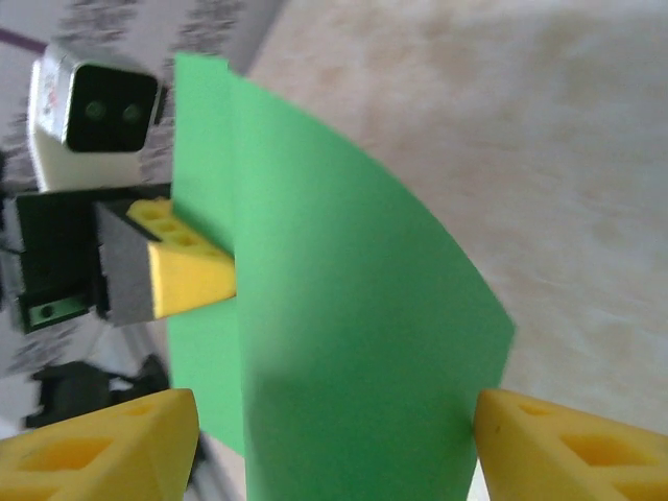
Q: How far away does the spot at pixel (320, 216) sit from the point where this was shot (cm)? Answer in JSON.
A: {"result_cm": 9.8}
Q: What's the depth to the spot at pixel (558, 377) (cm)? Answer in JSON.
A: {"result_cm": 25.0}
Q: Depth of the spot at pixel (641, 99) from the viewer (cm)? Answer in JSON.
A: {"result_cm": 26.8}
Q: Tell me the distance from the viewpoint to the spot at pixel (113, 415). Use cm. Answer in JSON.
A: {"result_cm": 7.7}
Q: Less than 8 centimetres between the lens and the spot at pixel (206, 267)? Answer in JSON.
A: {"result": false}
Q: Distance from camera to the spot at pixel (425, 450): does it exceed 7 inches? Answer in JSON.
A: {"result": false}
